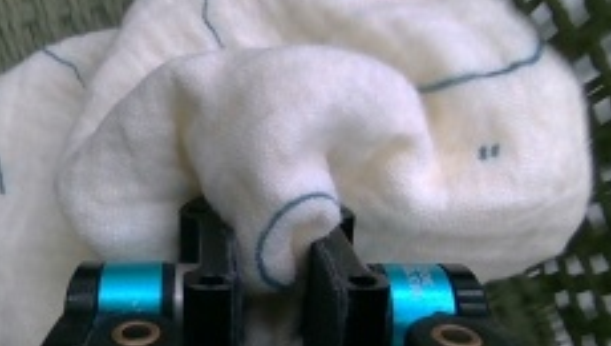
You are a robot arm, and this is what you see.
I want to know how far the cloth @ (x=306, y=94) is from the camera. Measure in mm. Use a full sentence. The z-distance from the camera to the cloth @ (x=306, y=94) is 94mm.
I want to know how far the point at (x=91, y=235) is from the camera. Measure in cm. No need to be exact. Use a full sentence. Looking through the camera, the point at (x=91, y=235) is about 10cm away.
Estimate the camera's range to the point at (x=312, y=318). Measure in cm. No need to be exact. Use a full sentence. The estimated depth of the point at (x=312, y=318) from the camera is 9cm.
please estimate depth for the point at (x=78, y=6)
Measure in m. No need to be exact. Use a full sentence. From where the picture was taken, the point at (x=78, y=6) is about 0.17m away.
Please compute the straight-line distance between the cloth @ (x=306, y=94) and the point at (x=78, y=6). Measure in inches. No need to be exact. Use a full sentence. The distance from the cloth @ (x=306, y=94) to the point at (x=78, y=6) is 4in.
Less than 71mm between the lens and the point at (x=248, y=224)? No
